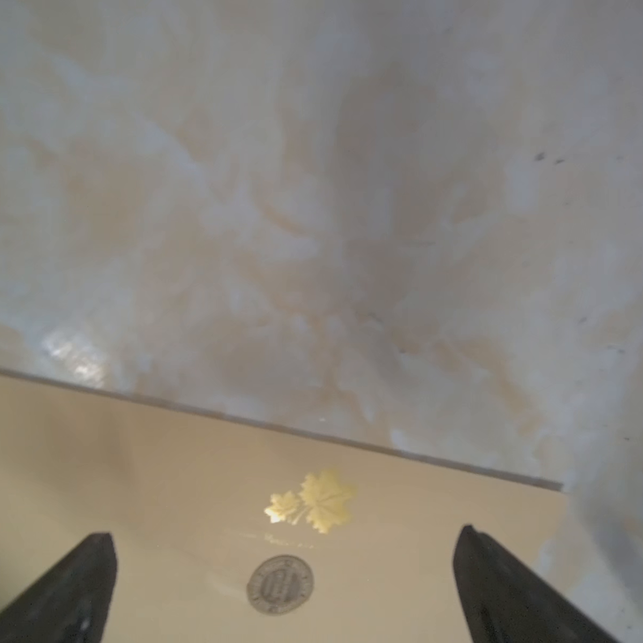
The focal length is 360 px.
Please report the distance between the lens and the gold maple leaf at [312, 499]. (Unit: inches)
5.2 in.
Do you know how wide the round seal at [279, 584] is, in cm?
2.6 cm.
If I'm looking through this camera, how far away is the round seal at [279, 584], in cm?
13.6 cm.
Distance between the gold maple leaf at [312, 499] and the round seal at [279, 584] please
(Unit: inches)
1.4 in.
